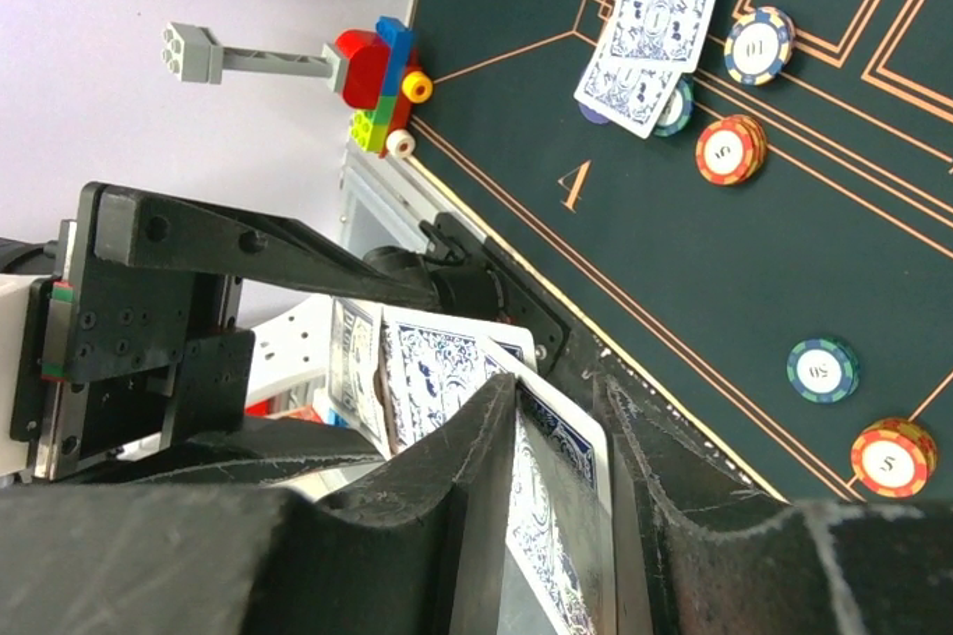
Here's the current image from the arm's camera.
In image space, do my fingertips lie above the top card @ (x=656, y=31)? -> no
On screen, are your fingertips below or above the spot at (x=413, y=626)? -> above
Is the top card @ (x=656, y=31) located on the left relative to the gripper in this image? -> no
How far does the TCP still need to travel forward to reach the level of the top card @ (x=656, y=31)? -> 32.9 cm
